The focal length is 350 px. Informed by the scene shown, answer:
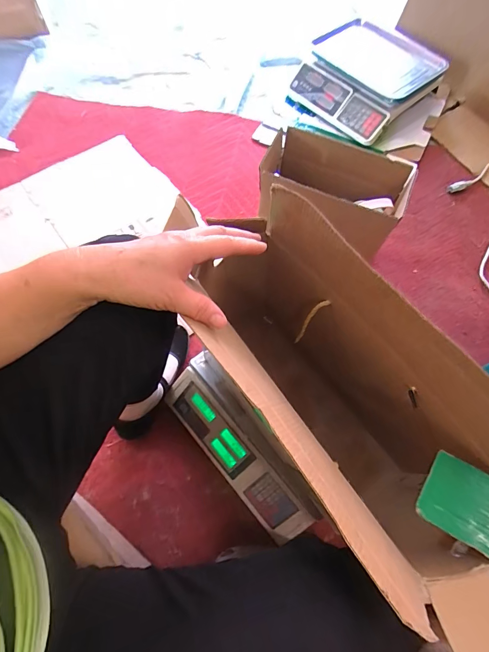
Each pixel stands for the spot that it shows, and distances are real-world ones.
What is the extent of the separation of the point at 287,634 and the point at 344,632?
0.04 meters

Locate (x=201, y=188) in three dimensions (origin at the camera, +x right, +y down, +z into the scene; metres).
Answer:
(-0.119, -0.377, 0.969)

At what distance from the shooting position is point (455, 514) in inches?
12.49

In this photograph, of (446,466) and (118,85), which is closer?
(446,466)

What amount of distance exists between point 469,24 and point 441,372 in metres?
1.44

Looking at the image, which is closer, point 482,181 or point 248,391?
point 248,391

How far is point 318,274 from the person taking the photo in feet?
1.33

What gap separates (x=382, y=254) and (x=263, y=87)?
2.366ft

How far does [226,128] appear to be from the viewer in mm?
1035

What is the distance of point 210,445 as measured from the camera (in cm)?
65.5

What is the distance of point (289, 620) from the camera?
258 millimetres

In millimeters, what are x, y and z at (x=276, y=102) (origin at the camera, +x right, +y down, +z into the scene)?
(104, -720, 1136)

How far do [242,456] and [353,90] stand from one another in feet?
3.38

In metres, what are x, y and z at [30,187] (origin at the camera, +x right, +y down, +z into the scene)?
(-0.553, -0.356, 0.910)

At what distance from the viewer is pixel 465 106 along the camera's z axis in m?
1.11

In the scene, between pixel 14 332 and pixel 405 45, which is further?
pixel 405 45

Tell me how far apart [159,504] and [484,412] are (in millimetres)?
554

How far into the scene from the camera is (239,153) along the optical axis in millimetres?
1008

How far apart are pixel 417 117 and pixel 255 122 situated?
48.8cm

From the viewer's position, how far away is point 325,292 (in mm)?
419

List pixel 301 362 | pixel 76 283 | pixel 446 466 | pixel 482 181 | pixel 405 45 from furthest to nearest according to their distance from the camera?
1. pixel 405 45
2. pixel 482 181
3. pixel 301 362
4. pixel 446 466
5. pixel 76 283

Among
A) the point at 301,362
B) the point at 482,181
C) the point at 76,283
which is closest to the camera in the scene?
the point at 76,283

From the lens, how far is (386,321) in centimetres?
34.3
